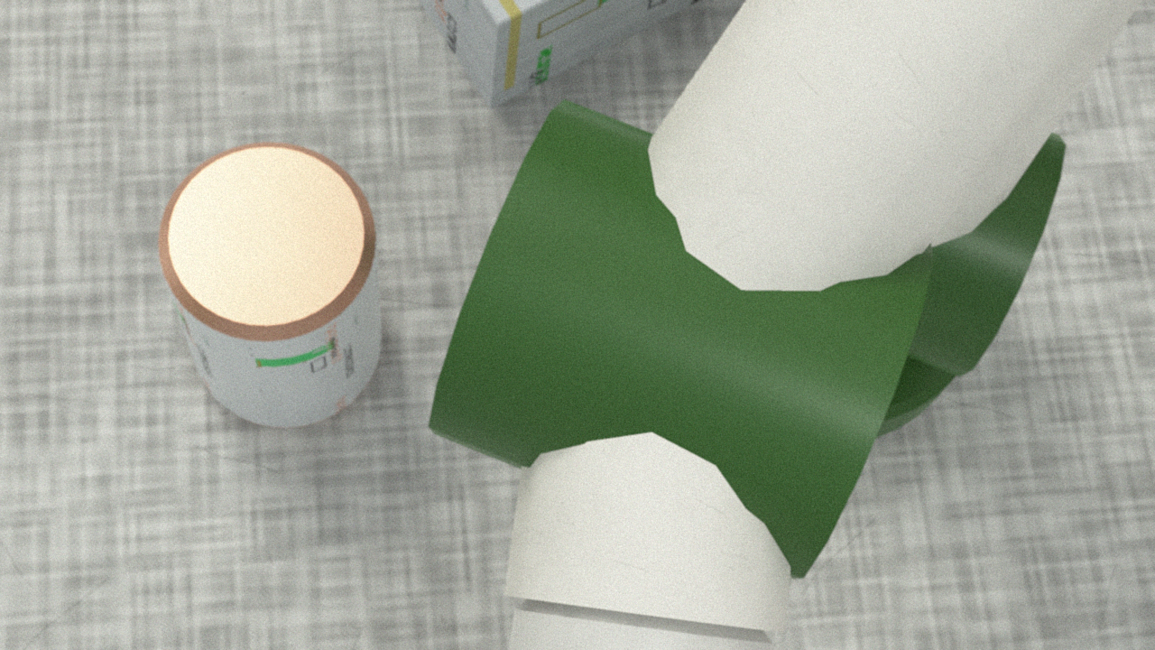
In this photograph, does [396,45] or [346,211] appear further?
[396,45]

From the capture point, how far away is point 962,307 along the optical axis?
60.1cm

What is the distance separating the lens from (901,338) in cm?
41.3

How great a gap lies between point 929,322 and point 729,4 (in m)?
0.229

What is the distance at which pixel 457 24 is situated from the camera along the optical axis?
2.414 feet

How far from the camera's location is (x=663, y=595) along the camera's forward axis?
1.353 ft

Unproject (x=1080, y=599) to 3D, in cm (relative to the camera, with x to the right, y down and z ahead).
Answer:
(19.9, 10.9, 70.3)

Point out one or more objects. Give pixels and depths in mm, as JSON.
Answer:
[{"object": "can", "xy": [275, 282], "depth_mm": 603}]

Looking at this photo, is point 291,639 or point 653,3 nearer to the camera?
point 291,639

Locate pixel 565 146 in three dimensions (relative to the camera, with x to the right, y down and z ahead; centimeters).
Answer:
(-0.3, -4.3, 42.7)

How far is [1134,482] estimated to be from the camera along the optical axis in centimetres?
72.1

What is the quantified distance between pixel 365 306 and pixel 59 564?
0.161m

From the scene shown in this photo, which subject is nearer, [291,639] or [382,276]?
[291,639]

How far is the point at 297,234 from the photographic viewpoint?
1.999ft

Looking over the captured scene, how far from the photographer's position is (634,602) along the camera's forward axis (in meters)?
0.412

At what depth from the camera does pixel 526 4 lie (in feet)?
2.268

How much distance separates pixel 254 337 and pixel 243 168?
2.41 inches
